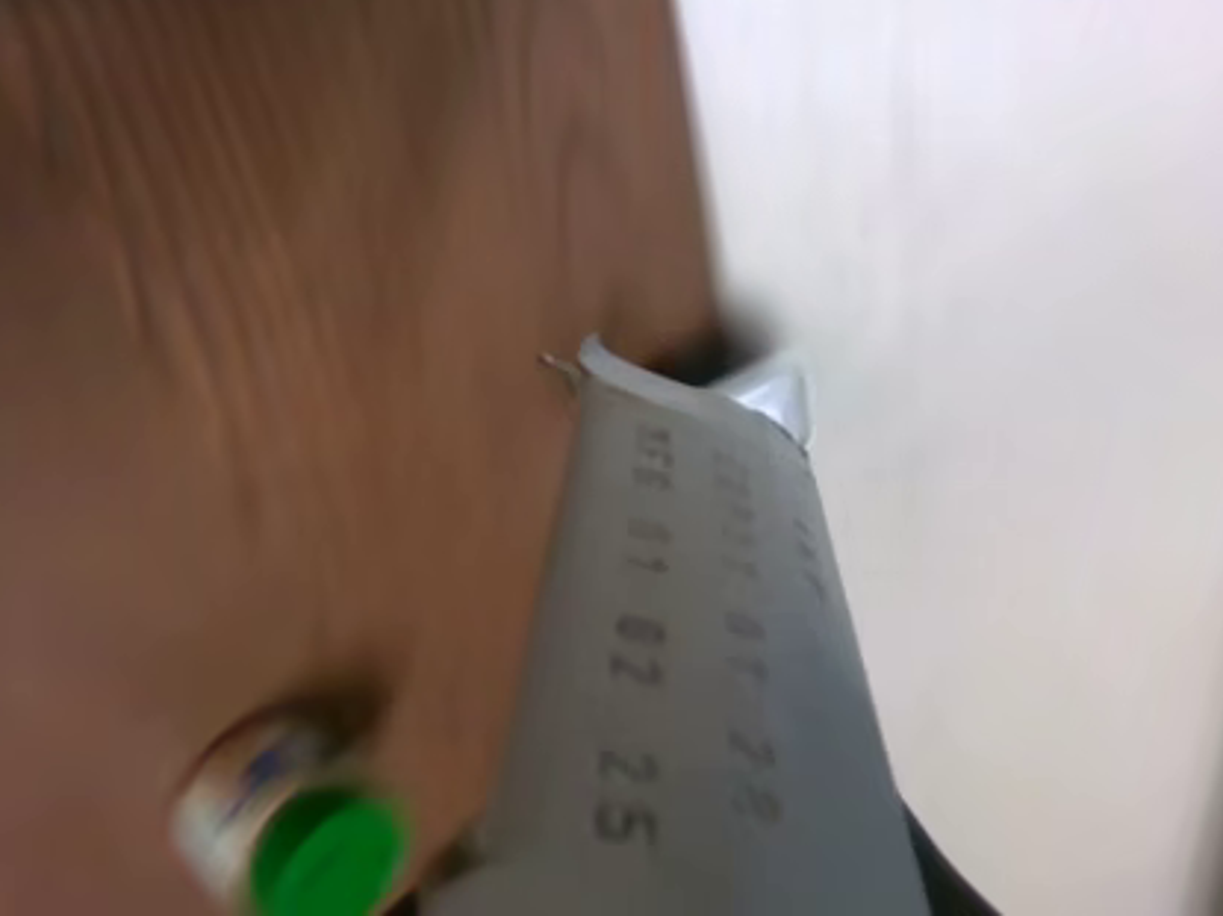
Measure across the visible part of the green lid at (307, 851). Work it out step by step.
Physical size ~ 6.5 cm
Edges: (254, 851), (405, 851)
Size in pixels = 405 - 254 = 151 px
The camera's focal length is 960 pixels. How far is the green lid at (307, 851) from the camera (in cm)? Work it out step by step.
Distance = focal length * physical size / size in pixels = 960 * 6.5 / 151 = 41.3 cm
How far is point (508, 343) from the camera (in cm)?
52.6
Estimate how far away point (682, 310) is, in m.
0.639
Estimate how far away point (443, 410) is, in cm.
50.2
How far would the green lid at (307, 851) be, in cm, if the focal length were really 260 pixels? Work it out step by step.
Distance = focal length * physical size / size in pixels = 260 * 6.5 / 151 = 11.2 cm
